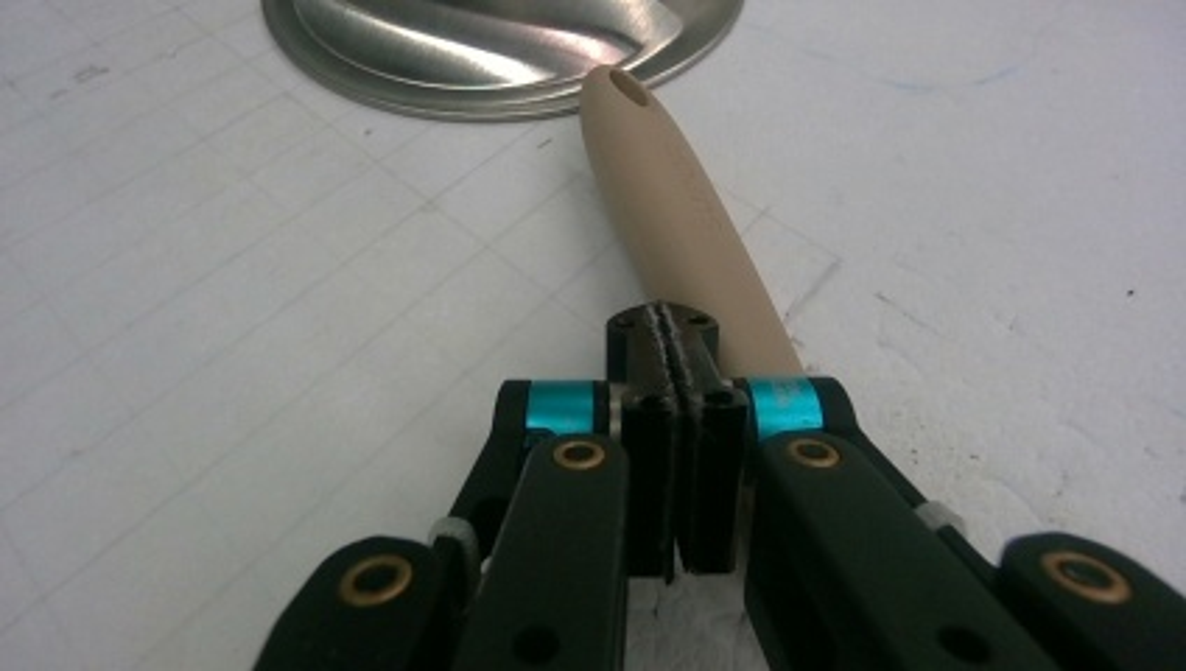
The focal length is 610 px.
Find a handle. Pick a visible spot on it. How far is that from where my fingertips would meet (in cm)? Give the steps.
Where the fingertips would meet: at (640, 370), depth ≈ 11.2 cm
Handle: at (669, 216), depth ≈ 10.0 cm
Ahead = object depth − fingertip depth = 10.0 − 11.2 = -1.2 cm
Right of the fingertips ≈ 0.4 cm
Down from the fingertips ≈ -2.6 cm
Straight-line distance = √(ahead² + right² + down²) = √((-1.2)² + 0.4² + (-2.6)²) = 2.9 cm
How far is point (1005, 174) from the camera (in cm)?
14.1
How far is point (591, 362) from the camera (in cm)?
11.6
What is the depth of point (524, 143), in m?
0.147
